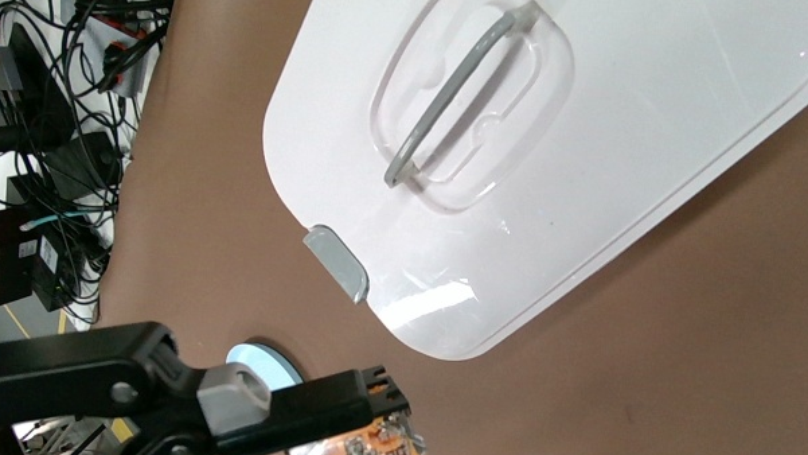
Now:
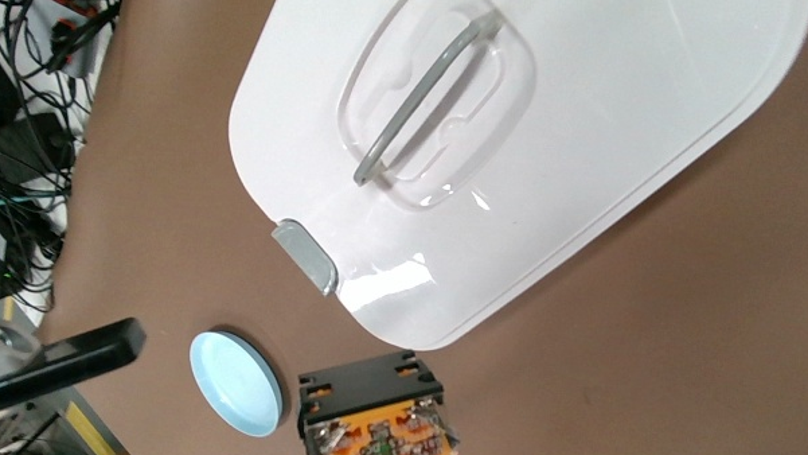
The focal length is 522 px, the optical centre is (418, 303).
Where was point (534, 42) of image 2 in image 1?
[572, 32]
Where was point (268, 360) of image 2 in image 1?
[300, 371]
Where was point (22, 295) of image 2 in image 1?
[71, 307]
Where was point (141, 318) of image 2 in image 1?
[176, 328]
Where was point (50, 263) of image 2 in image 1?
[97, 276]
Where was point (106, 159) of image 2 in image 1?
[151, 174]
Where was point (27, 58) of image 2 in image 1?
[81, 79]
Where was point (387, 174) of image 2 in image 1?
[420, 176]
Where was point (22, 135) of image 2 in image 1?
[75, 153]
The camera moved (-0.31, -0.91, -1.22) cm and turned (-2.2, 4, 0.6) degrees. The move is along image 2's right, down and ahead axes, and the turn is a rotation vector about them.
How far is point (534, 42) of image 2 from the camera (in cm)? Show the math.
In image 1: (572, 32)
Lens distortion: small
Corrected for the turn = (572, 32) rotated by (2.2, -4, -0.6) degrees = (533, 10)
Parallax in y = 10 - 42 = -32 px
Pixels from centre = 10 - 303 = -293 px
Depth = (focal length * move down - pixels from centre * move ahead) / parallax = (522 * (-0.91) - (-293) * (-1.22)) / (-32) = (-475.02 - 357.46) / (-32) = -832.48 / (-32) = 26.0 cm
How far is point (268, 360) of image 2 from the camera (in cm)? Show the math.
In image 1: (300, 371)
Lens distortion: small
Corrected for the turn = (300, 371) rotated by (2.2, -4, -0.6) degrees = (262, 353)
Parallax in y = 353 - 360 = -7 px, too small to triangulate
Depth by eye ≈ 75.7 cm
